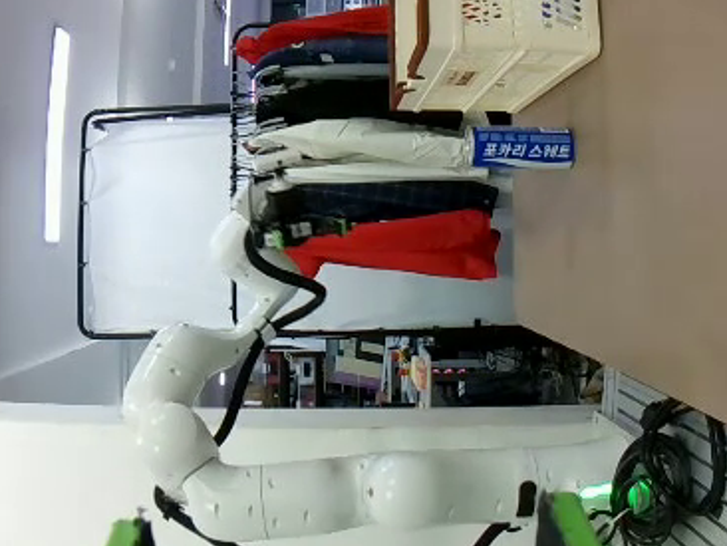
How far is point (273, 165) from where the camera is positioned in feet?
7.125

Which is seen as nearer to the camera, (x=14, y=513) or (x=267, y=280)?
(x=267, y=280)

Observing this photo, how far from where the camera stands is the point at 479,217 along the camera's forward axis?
7.183ft

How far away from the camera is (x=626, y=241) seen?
27.67 inches

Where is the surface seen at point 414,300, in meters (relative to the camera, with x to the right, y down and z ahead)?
(0.193, 0.106, 2.709)

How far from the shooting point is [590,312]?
81.3 centimetres

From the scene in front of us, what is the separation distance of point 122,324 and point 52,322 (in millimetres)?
779

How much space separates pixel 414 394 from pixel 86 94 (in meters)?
2.433

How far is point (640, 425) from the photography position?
0.947 metres

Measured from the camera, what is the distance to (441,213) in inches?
86.38

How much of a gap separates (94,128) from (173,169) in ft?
1.326

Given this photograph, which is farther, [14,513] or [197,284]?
[197,284]

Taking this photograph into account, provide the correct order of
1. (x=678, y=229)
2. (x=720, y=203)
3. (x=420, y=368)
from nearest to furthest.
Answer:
(x=720, y=203) → (x=678, y=229) → (x=420, y=368)

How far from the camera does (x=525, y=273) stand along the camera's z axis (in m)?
1.099

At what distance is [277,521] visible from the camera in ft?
3.142

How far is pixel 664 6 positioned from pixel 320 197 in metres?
1.653

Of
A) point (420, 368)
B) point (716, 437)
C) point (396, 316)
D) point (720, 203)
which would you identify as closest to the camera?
point (720, 203)

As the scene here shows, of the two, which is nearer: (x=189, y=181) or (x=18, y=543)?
(x=18, y=543)

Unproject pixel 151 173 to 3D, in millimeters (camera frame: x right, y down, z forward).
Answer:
(-864, -411, 2811)

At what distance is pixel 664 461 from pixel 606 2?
1.878ft

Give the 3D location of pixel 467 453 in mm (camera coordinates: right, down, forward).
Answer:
(150, 258, 990)

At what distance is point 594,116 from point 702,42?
10.15 inches

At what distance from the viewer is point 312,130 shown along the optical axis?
2079 mm
